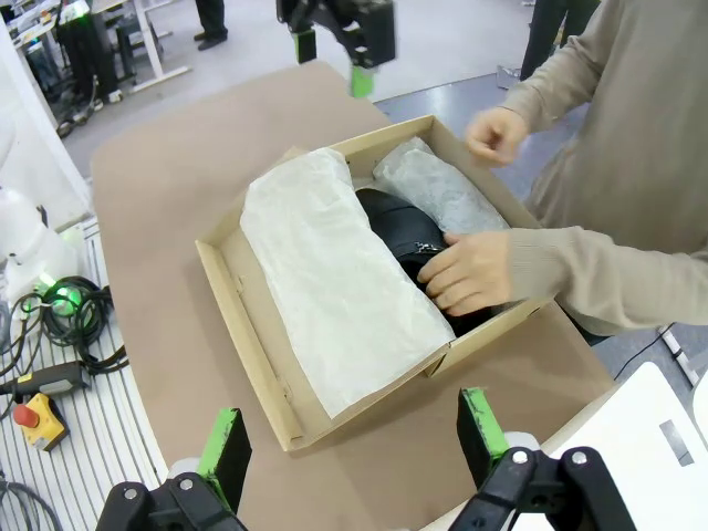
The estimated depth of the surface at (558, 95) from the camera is 0.511 m.
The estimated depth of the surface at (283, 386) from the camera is 0.499 m.
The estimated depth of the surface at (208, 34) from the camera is 2.633 m.
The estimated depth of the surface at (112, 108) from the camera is 2.307 m.
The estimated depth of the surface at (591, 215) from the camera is 0.560 m.
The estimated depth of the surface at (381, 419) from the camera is 0.476 m.
